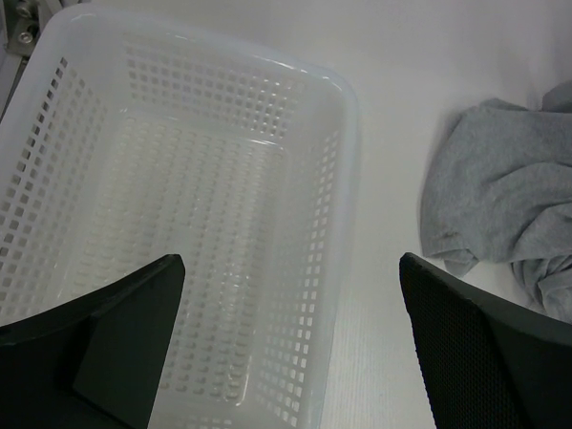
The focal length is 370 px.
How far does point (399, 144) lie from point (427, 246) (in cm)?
12.8

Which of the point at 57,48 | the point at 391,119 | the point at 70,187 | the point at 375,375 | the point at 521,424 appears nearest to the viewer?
the point at 521,424

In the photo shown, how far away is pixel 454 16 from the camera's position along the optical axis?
53.0 cm

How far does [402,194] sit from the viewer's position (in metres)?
0.442

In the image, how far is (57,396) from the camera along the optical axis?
0.072 m

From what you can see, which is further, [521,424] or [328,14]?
[328,14]

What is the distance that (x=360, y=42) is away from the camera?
0.484 meters

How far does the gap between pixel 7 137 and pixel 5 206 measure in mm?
51

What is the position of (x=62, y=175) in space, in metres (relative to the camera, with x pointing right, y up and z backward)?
(-0.196, 0.034, -0.324)

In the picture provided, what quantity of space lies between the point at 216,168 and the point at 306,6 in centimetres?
25.6

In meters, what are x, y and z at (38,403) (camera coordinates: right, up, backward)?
(-0.045, -0.034, -0.067)

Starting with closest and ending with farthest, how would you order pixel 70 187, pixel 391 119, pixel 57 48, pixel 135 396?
pixel 135 396 → pixel 57 48 → pixel 70 187 → pixel 391 119

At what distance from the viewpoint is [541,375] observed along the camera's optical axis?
0.209 feet

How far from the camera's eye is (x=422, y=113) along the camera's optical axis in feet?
1.563

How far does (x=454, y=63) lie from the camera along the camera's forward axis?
50.8cm

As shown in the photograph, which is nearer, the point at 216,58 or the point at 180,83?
the point at 216,58

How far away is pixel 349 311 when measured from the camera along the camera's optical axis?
15.51 inches

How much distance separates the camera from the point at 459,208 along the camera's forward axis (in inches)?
16.98

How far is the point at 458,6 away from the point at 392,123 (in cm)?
23.6

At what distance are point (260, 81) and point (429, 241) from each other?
0.256 m

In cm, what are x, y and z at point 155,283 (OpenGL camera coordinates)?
(-4.2, -2.2, -12.0)

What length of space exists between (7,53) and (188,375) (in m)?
0.346

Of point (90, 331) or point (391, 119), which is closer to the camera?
point (90, 331)
